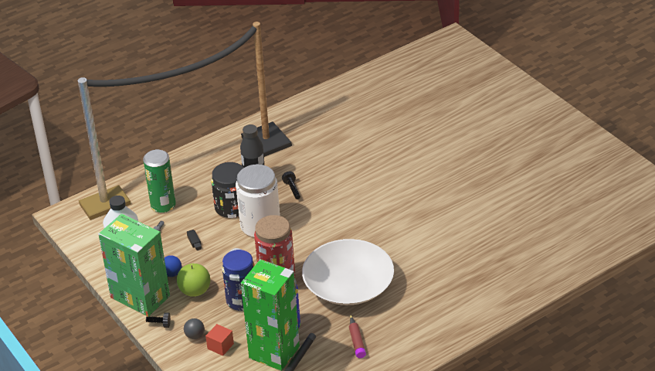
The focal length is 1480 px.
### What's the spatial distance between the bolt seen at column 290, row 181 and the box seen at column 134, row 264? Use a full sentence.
From the bolt seen at column 290, row 181 to the box seen at column 134, row 264 it is 0.47 m.

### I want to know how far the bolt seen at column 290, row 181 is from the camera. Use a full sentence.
The bolt seen at column 290, row 181 sits 3.10 m from the camera.

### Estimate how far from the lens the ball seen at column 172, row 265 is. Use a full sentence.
The depth at the ball seen at column 172, row 265 is 2.90 m.

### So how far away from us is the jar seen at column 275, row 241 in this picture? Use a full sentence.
Seen from the camera, the jar seen at column 275, row 241 lies at a depth of 2.80 m.

